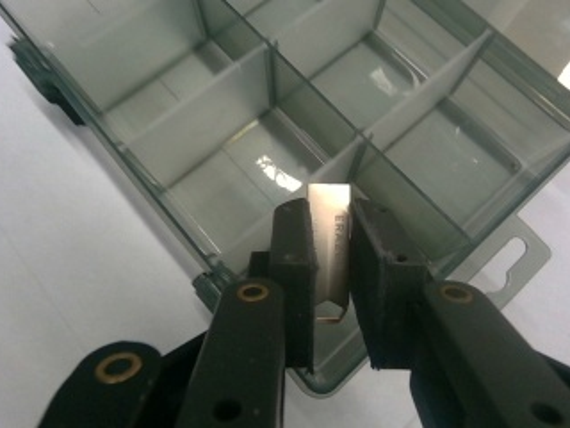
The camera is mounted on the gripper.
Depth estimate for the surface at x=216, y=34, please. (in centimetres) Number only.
17.4
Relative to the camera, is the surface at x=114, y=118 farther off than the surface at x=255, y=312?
yes
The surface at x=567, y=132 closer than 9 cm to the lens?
no
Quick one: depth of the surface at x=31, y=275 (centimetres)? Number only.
15.7
